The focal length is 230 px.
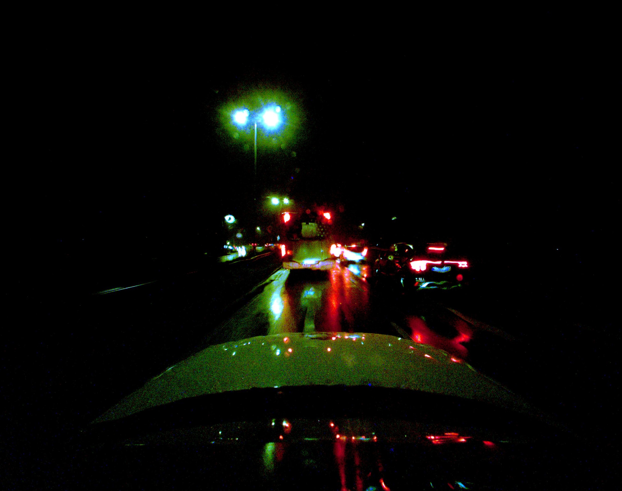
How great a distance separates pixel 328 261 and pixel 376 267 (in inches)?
91.9

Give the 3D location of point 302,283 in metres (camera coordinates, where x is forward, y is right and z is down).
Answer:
(10.92, -0.62, 1.83)

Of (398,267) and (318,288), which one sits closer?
(398,267)

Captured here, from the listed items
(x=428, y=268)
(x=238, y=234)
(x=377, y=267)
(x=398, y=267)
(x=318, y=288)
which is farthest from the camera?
(x=238, y=234)

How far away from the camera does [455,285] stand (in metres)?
5.93

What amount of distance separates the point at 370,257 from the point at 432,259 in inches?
467

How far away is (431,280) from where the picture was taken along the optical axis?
5.98 meters

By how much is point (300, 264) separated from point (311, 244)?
1.05 m

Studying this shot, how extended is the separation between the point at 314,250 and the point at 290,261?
3.99 feet

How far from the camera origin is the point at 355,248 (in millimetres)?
18155

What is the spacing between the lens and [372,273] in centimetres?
1188

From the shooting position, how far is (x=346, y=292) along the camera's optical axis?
7.29m

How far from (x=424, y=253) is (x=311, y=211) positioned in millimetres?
5965

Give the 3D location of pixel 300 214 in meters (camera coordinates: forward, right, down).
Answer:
(10.81, -0.71, -1.37)

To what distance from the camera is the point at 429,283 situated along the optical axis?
600cm

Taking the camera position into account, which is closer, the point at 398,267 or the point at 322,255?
the point at 398,267

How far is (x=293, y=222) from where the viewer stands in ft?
35.6

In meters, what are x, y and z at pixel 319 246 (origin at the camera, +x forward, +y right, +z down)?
(10.89, 0.18, 0.10)

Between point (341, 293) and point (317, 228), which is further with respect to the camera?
point (317, 228)

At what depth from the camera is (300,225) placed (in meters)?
10.9

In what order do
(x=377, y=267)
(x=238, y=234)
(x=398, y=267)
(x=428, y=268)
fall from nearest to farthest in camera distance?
1. (x=428, y=268)
2. (x=398, y=267)
3. (x=377, y=267)
4. (x=238, y=234)

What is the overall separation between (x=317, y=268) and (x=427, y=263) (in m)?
5.61

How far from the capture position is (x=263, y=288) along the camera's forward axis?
27.1 ft
